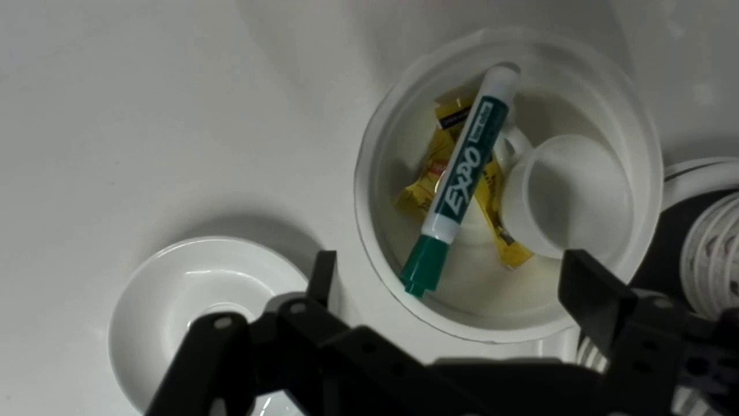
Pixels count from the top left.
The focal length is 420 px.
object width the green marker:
16mm.
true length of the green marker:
117mm.
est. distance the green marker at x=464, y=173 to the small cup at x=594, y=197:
68mm.
